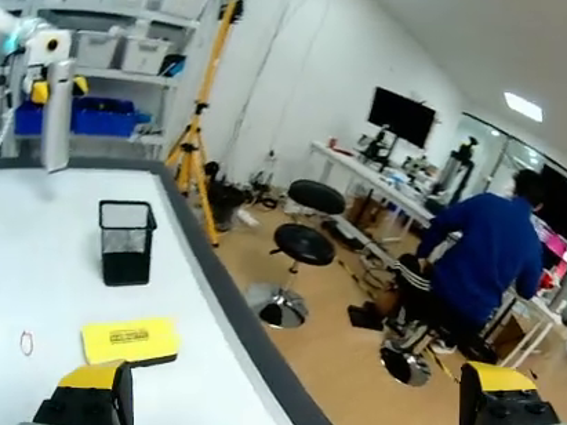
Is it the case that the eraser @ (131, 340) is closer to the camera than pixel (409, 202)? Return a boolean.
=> True
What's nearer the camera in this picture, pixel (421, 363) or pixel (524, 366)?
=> pixel (421, 363)
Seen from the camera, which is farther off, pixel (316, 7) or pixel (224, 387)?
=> pixel (316, 7)
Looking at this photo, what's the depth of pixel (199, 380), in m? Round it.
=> 0.3
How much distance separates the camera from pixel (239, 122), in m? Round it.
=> 2.7
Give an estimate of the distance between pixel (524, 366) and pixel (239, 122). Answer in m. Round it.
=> 3.6
